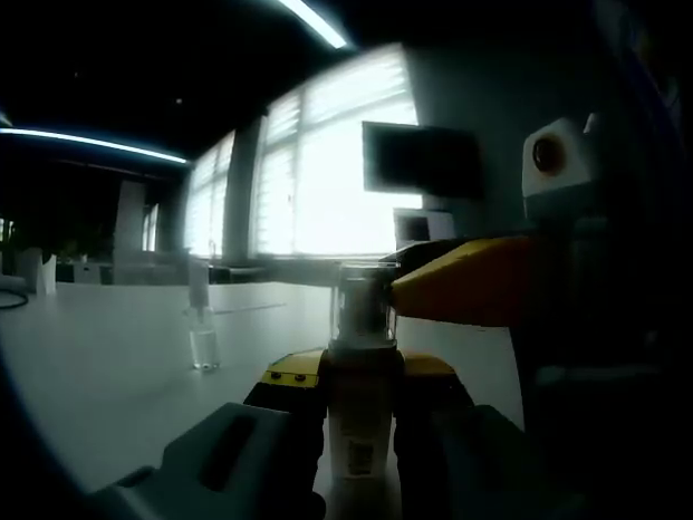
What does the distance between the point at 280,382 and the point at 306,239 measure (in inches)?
71.97

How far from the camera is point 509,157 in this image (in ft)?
3.29

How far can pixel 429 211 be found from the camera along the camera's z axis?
110.9cm

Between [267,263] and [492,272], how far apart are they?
2129 mm

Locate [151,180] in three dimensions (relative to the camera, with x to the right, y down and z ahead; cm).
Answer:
(-418.3, -163.0, 355.6)

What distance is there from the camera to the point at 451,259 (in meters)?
0.06

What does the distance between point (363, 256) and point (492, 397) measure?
1442 millimetres

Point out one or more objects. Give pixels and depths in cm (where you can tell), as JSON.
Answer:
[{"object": "pump bottle", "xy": [358, 421], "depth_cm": 8.4}, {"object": "white table", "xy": [108, 371]}, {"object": "small clear bottle", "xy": [202, 331]}]

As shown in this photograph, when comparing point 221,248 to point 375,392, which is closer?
point 375,392

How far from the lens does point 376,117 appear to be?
5.085 feet

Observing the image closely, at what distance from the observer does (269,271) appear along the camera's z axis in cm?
202.8

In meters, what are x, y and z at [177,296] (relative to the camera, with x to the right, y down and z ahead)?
(-0.586, 0.133, 0.668)

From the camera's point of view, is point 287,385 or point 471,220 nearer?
point 287,385

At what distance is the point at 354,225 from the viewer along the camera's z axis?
1.63 meters

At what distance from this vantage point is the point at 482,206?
3.661 ft

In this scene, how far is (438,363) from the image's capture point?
3.50 inches

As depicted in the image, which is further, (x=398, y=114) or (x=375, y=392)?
(x=398, y=114)

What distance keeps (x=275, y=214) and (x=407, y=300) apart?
2194 mm
